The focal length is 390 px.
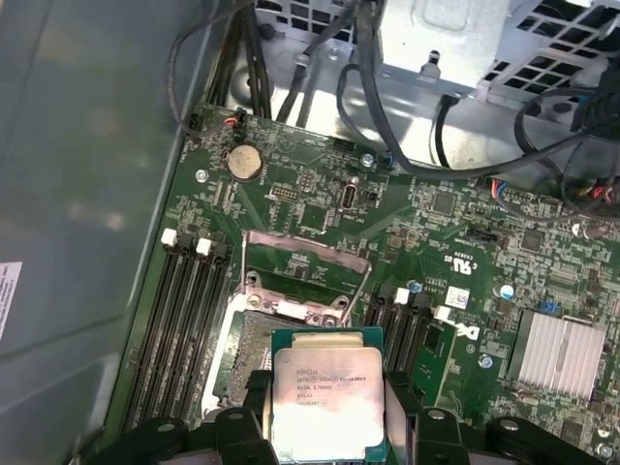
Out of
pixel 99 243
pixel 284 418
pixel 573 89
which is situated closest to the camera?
pixel 284 418

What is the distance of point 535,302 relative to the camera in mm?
232

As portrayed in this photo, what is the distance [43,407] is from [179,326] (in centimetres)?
7.7

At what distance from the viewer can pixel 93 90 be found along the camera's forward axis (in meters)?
0.141

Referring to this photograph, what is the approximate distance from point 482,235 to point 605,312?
92mm

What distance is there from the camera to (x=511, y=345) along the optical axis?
23.1 centimetres

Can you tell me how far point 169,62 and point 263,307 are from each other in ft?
0.465

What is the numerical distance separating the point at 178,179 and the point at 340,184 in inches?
3.88

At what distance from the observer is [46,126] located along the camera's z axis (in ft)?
0.400

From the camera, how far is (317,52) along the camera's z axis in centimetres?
25.0

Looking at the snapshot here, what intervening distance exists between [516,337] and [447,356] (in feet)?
0.207

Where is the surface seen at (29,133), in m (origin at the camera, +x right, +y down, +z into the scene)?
(-0.085, -0.032, 0.116)

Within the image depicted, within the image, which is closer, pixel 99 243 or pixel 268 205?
pixel 99 243

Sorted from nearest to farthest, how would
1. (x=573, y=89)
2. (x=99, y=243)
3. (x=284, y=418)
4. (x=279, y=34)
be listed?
(x=284, y=418) → (x=99, y=243) → (x=573, y=89) → (x=279, y=34)

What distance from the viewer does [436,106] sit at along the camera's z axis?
249mm

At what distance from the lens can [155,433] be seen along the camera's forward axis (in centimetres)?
10.1

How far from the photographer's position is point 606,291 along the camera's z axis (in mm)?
232

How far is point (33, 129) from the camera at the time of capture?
116mm

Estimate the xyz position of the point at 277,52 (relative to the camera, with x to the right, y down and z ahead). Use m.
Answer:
(-0.020, -0.122, 0.255)

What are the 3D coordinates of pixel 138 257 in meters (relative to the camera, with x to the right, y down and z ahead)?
(-0.098, 0.012, 0.221)

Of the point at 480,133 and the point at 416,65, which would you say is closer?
the point at 416,65

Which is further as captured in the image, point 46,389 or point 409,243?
point 409,243

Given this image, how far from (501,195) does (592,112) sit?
0.064 metres
